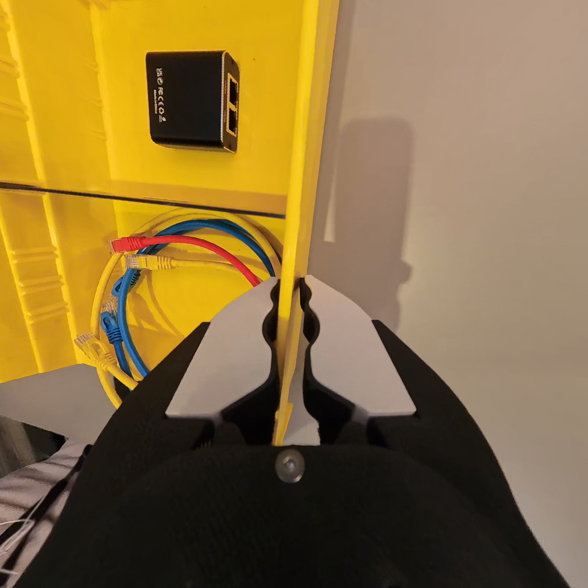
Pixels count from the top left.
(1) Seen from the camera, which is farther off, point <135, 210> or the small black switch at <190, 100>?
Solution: Point <135, 210>
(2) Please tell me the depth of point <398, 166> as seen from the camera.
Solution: 16.1 centimetres
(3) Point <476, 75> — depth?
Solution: 13.9 centimetres
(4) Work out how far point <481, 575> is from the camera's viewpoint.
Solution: 3.8 centimetres
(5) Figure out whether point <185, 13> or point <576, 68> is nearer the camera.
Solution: Point <576, 68>
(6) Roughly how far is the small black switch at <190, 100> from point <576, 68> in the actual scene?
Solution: 21.2 centimetres
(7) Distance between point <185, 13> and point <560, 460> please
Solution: 41.6 centimetres
